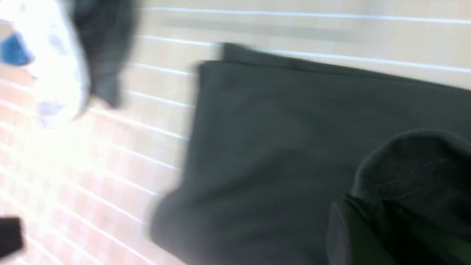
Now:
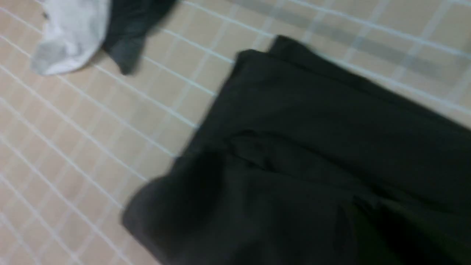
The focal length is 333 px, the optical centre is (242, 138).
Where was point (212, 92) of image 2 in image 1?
[191, 106]
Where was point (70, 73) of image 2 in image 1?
[75, 120]
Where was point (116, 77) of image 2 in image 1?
[111, 114]
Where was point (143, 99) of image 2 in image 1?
[136, 125]
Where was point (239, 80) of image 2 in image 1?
[209, 87]
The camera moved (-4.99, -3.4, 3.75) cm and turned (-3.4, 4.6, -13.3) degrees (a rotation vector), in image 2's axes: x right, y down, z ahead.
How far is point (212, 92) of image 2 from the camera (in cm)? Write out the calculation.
In image 1: (191, 106)
Lens distortion: small
With the camera's turn undone = (191, 106) rotated by (3.4, -4.6, 13.3) degrees = (174, 71)
Parallax in x = 174 - 212 = -38 px
Pixels from centre = 174 - 242 = -68 px
Depth = (focal length × move right - pixels from centre × move ahead) / parallax = (333 × (-4.99) - (-68) × 3.75) / (-38) = (-1661.67 - (-255)) / (-38) = -1406.67 / (-38) = 37.0 cm
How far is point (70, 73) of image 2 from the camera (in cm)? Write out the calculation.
In image 1: (75, 120)
Lens distortion: small
With the camera's turn undone = (75, 120) rotated by (3.4, -4.6, 13.3) degrees = (50, 56)
Parallax in x = 50 - 70 = -20 px
Pixels from centre = 50 - 242 = -192 px
Depth = (focal length × move right - pixels from centre × move ahead) / parallax = (333 × (-4.99) - (-192) × 3.75) / (-20) = (-1661.67 - (-720)) / (-20) = -941.67 / (-20) = 47.1 cm
